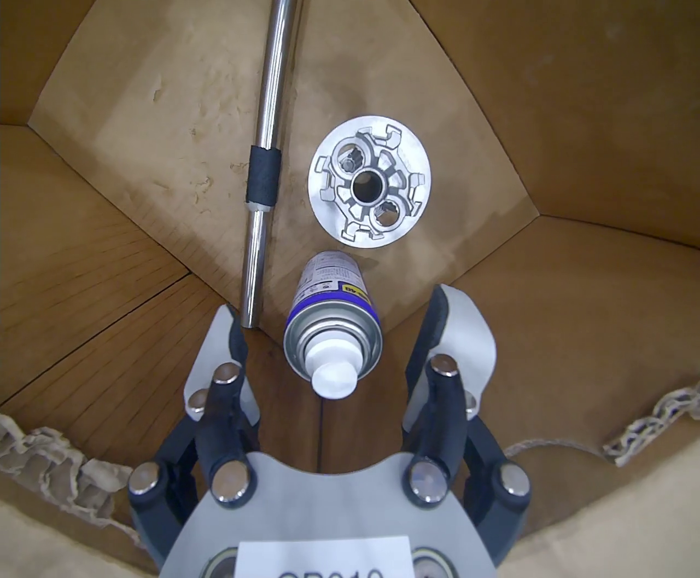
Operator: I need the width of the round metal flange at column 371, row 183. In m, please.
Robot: 0.09 m
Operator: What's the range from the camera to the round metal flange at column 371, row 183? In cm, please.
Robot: 19 cm.
